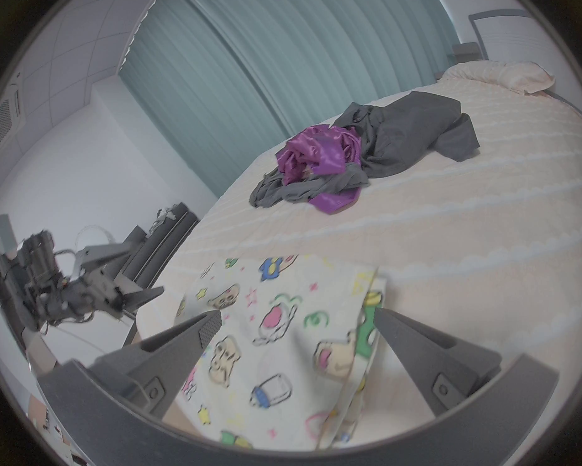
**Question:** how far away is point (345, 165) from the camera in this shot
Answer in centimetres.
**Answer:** approximately 22.0 centimetres

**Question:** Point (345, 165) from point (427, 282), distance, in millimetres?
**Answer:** approximately 183 millimetres

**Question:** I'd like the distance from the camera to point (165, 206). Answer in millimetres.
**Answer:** approximately 1907 millimetres

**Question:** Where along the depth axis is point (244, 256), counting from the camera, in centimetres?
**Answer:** approximately 31.1 centimetres

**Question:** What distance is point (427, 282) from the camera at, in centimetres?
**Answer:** approximately 11.5 centimetres

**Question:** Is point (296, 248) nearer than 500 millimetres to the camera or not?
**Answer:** yes

